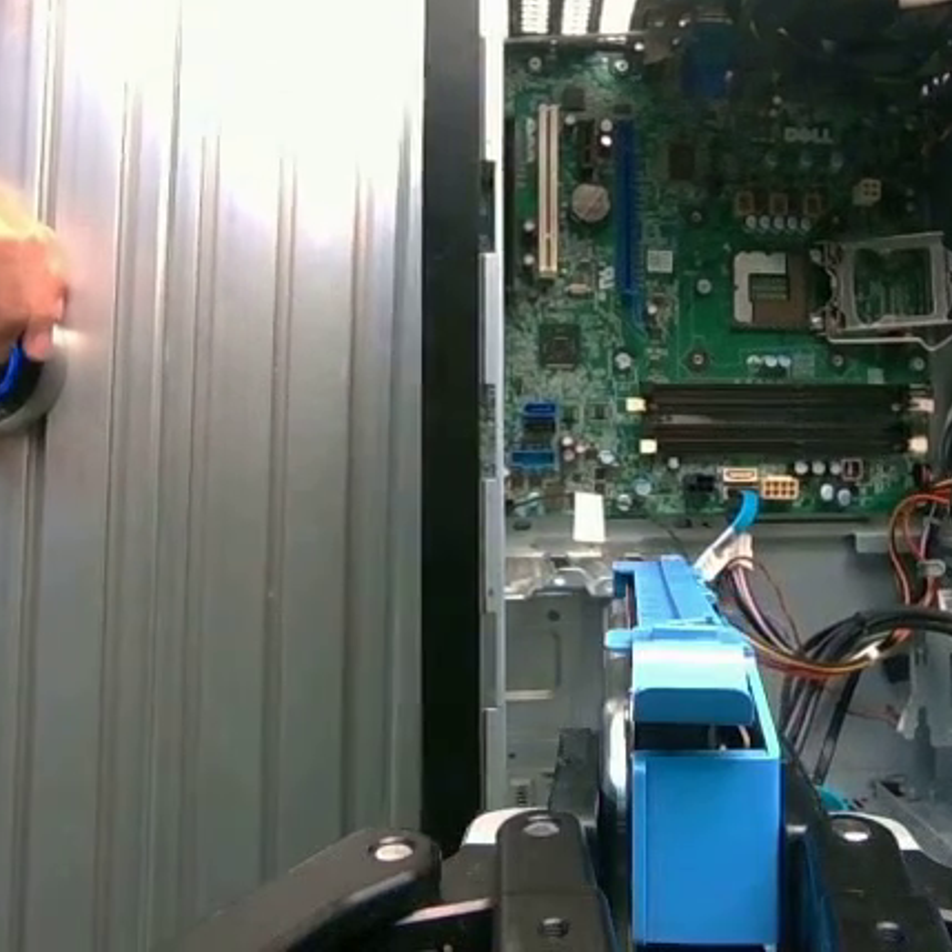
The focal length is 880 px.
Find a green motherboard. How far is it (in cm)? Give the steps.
Position in the image: (675, 376)
Edges: (715, 509), (718, 96)
Size in the image = sqrt((718 - 715)^2 + (509 - 96)^2) = 413 px
True size: about 21.7 cm
Depth = focal length * true size / size in the image = 880 * 21.7 / 413 = 46.2 cm
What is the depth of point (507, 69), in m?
0.452
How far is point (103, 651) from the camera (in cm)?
43.5
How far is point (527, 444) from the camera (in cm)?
44.1
